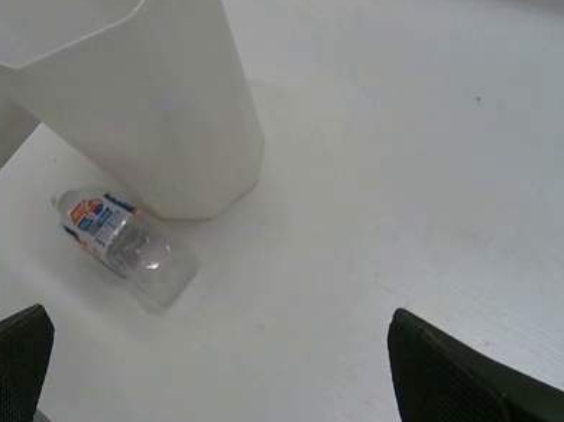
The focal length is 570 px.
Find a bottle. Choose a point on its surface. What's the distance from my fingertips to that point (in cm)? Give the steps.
Where the fingertips would meet: at (217, 320), depth ≈ 14.9 cm
Bottle: at (112, 230), depth ≈ 58.5 cm
Ahead = object depth - fingertip depth = 58.5 - 14.9 = 43.6 cm
Right of the fingertips ≈ -12.8 cm
Down from the fingertips ≈ -4.4 cm
Total distance = √(ahead² + right² + down²) = √(43.6² + (-12.8)² + (-4.4)²) = 45.7 cm
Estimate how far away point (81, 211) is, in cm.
60.9
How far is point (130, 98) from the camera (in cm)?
43.6
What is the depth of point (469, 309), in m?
0.504
